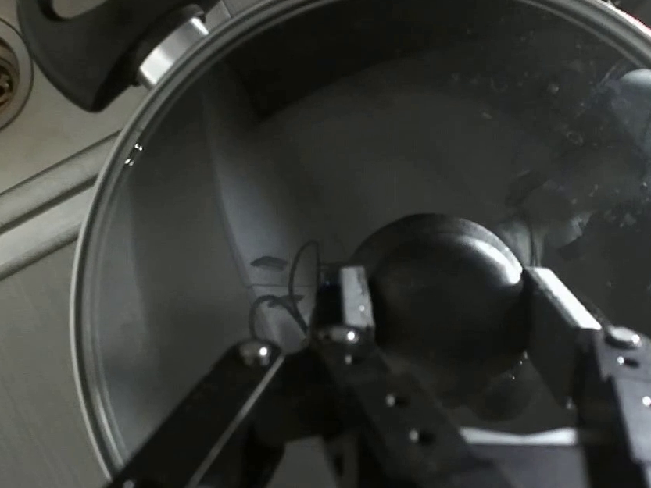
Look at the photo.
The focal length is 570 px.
Please estimate how far the point at (345, 65) lies from the point at (199, 133). Use meters. Format: JSON -> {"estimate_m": 0.064}
Distance from camera: which is greater, the point at (441, 135) or the point at (61, 344)? Format: JSON -> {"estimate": "point at (61, 344)"}
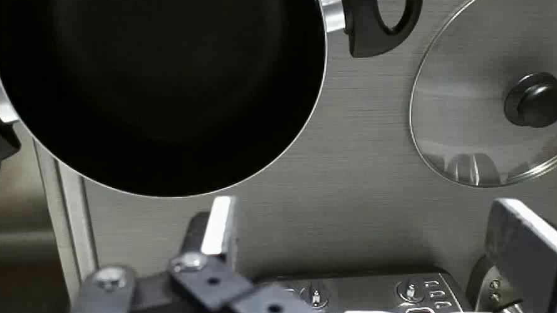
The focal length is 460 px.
Please estimate how far the point at (24, 298) lies from the point at (90, 71). Use meters. Format: JSON -> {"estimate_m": 0.407}
Distance from camera: which is greater, the point at (519, 69) or the point at (90, 71)? Format: JSON -> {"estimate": "point at (519, 69)"}
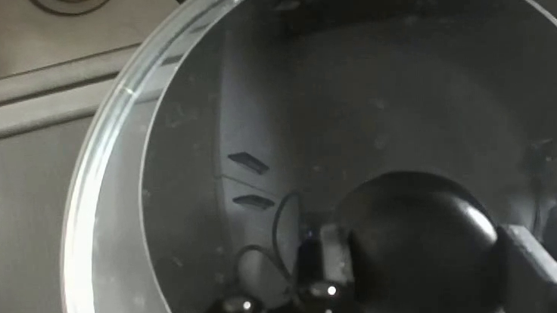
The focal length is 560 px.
Please estimate how far the point at (508, 63) lies from the point at (352, 141). Use meters. Format: JSON -> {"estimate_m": 0.073}
Distance from camera: which is greater, the point at (28, 277) or the point at (100, 42)? Format: JSON -> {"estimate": "point at (100, 42)"}
